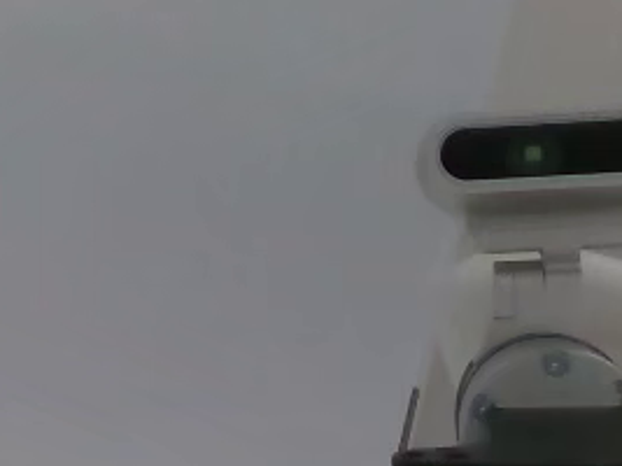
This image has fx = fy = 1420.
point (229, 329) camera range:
85 cm
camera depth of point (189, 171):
85 cm
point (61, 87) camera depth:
86 cm
